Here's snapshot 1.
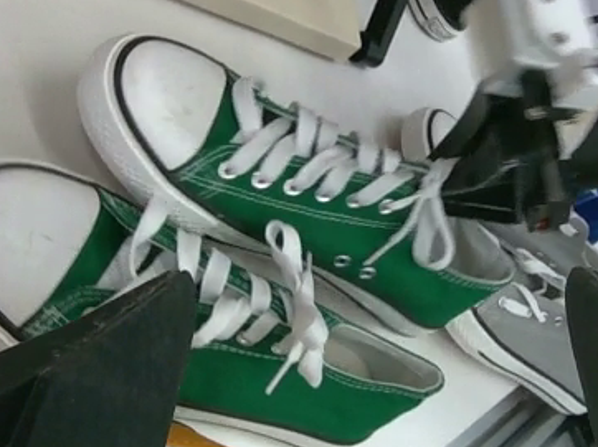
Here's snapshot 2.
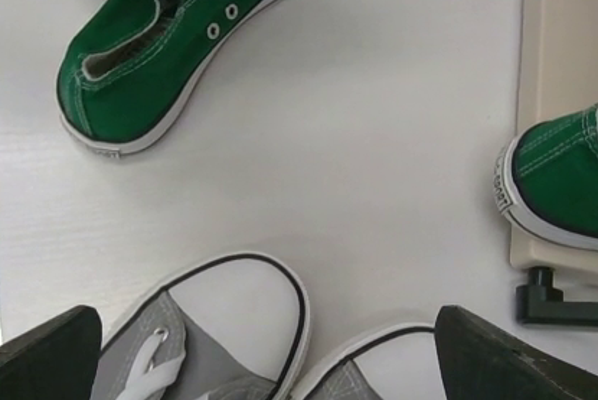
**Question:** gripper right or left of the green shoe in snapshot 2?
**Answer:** right

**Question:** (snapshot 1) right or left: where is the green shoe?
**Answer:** left

